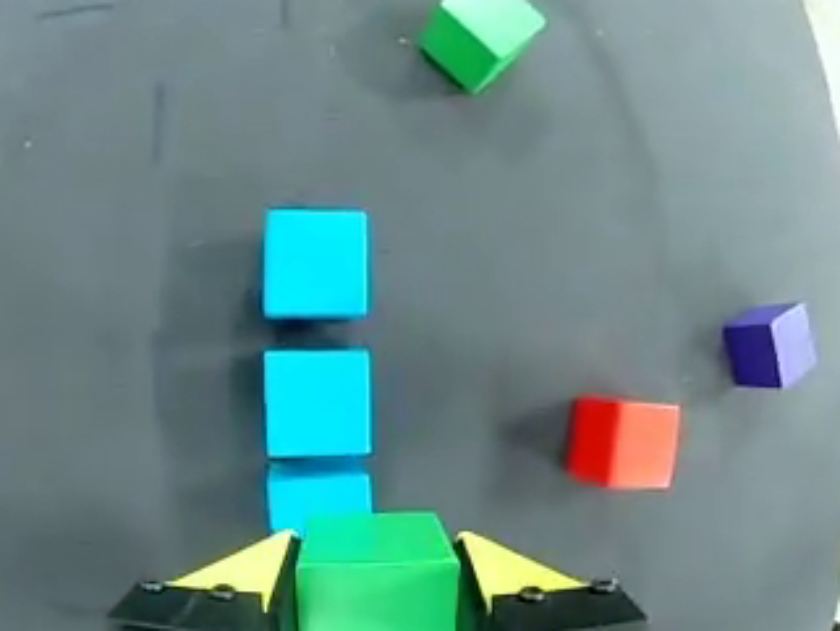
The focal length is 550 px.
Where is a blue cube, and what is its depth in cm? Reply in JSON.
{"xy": [317, 391], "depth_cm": 15.5}
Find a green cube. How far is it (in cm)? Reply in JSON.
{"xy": [482, 30], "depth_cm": 16.8}
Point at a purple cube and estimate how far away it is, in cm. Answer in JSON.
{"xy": [773, 346], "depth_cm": 18.7}
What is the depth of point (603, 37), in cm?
21.1
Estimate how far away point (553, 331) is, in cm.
19.9
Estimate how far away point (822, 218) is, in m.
0.235
